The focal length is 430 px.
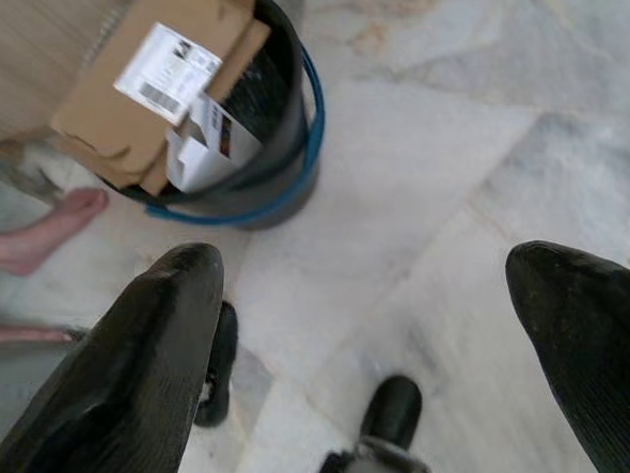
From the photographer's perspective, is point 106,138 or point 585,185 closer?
point 106,138

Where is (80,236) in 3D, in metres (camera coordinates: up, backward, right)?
(0.000, -0.857, -0.475)

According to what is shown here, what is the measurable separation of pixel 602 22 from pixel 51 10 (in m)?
0.846

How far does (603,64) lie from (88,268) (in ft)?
3.257

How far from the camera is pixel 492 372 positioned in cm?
66.9

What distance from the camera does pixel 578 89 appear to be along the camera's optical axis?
716 millimetres

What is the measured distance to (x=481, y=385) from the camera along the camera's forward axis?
2.192 ft

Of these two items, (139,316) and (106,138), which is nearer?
(139,316)

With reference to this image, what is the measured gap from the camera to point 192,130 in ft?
1.680

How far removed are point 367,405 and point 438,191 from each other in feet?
1.190

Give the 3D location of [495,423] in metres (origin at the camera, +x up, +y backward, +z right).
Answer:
(-0.278, -0.659, 0.267)

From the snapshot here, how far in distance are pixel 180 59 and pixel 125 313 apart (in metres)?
0.528

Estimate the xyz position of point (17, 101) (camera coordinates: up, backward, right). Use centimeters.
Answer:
(23.4, -73.1, -51.9)

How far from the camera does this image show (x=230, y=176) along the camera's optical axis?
0.480 metres

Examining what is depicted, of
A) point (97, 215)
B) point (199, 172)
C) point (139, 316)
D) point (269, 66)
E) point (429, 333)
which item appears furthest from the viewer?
point (97, 215)

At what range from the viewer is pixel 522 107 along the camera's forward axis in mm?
727

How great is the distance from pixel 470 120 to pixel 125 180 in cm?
55.6

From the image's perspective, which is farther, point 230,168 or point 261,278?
point 261,278

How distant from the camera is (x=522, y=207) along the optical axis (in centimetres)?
70.3

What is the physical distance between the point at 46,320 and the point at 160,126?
0.568m

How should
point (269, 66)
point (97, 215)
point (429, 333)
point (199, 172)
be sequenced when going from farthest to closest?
point (97, 215), point (429, 333), point (269, 66), point (199, 172)

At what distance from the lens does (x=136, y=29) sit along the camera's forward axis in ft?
1.731

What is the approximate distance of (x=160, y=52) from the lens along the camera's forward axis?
0.523 metres
